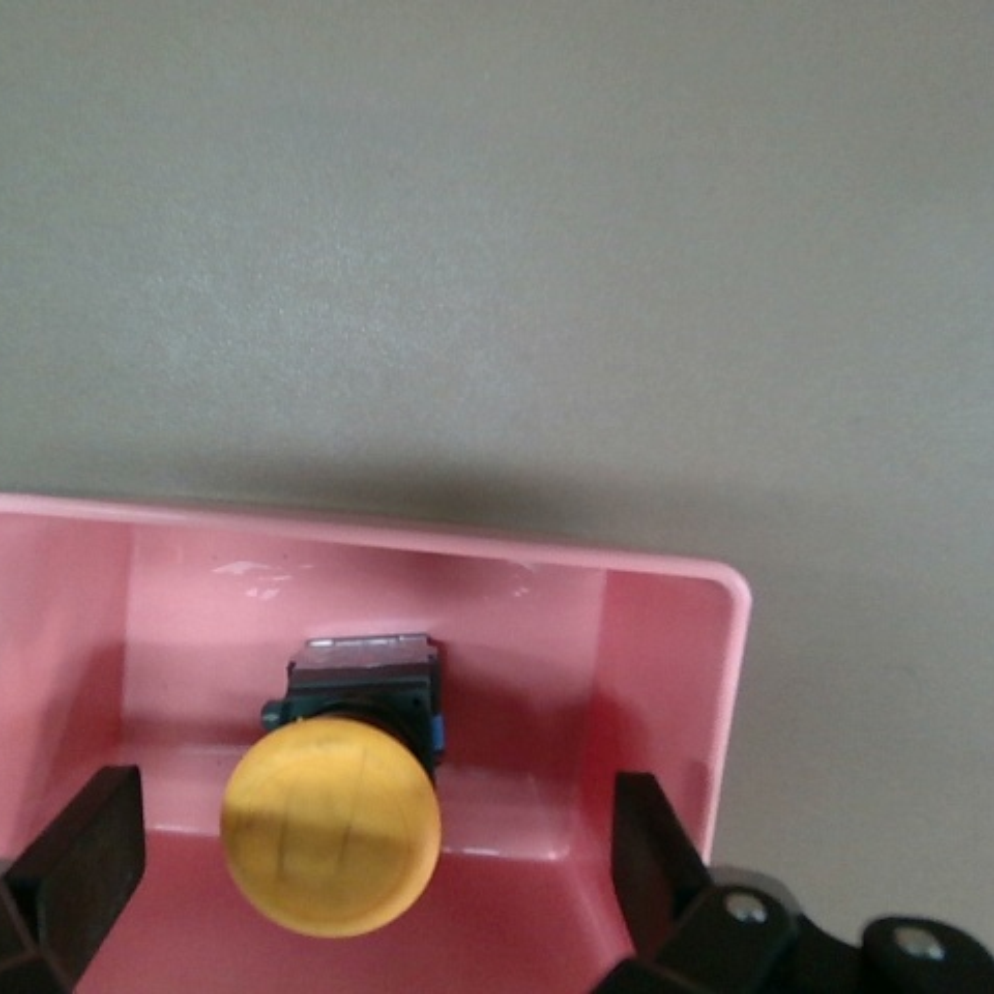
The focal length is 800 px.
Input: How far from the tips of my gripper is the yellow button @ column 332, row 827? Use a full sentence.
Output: The straight-line distance between the gripper tips and the yellow button @ column 332, row 827 is 3.0 centimeters.
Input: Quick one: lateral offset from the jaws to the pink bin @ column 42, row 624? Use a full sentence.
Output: Measured left/right from the fingertips, the pink bin @ column 42, row 624 sits 7.1 centimeters to the left.
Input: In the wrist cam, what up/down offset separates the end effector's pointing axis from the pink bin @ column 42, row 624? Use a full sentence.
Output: On the wrist cam picture, the pink bin @ column 42, row 624 is away from where the fingers aim, vertically, by 3.3 centimeters up.
